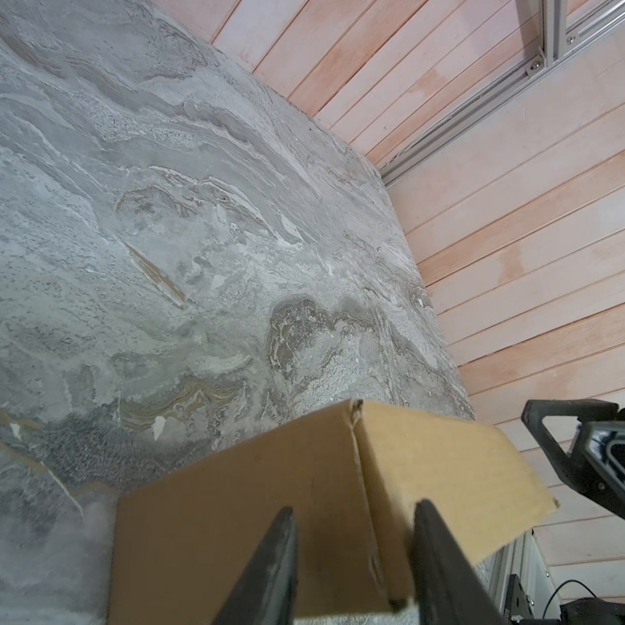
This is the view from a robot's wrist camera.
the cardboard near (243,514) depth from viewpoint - 12 cm
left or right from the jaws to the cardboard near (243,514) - left
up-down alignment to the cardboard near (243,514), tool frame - down: 2 cm
